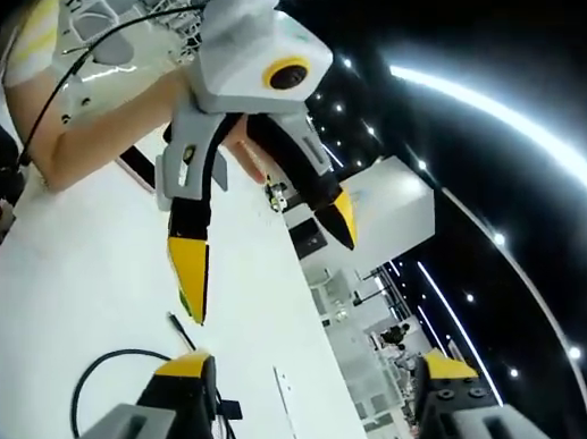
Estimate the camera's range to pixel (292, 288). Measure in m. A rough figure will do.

1.05 m

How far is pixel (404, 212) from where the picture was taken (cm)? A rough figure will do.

321 cm

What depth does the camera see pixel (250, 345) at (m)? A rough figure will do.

0.49 m

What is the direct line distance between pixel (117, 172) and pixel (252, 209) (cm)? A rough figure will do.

79 cm

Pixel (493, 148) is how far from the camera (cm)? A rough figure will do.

191 cm

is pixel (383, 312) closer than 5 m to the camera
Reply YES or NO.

YES

